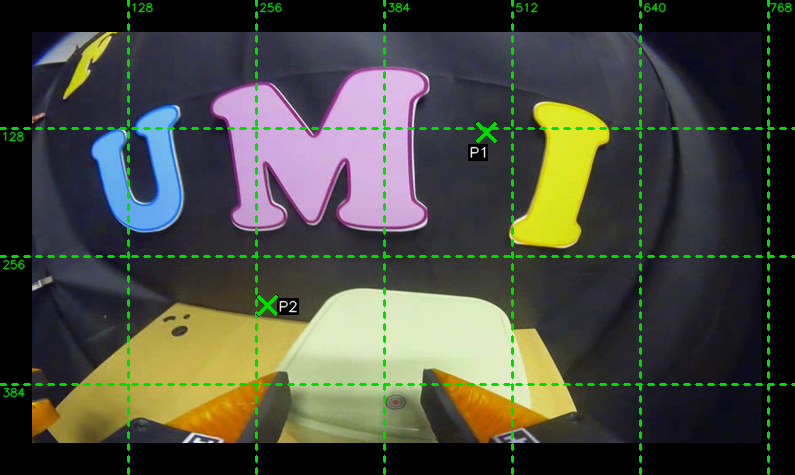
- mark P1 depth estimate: 36.8 centimetres
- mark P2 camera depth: 59.2 centimetres
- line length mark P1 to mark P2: 62.4 centimetres
